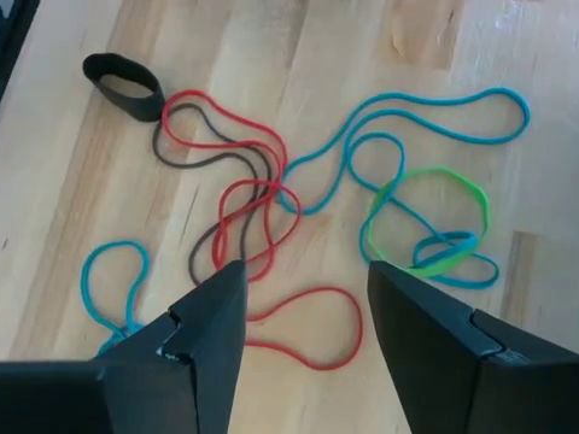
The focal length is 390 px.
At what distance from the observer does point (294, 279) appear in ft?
0.67

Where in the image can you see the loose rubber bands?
(293, 206)

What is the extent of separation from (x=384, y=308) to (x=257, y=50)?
18.8cm

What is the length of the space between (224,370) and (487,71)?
20.9 centimetres

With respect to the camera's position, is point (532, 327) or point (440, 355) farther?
point (532, 327)

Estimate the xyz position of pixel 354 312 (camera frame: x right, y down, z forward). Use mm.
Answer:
(32, 48, 197)

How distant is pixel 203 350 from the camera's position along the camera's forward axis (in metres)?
0.06

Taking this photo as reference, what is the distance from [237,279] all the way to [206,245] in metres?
0.13

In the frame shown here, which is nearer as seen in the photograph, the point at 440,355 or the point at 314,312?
the point at 440,355

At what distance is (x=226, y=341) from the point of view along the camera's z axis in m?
0.08

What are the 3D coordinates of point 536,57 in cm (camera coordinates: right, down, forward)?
(13.1, -8.5, 21.0)

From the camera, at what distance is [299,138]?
218 mm

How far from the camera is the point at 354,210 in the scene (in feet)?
0.68

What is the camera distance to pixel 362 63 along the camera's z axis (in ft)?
0.73

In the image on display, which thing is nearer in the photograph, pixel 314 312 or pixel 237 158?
pixel 314 312

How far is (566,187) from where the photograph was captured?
195 mm

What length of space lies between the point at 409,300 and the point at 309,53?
0.18 m

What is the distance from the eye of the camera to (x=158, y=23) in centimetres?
24.6
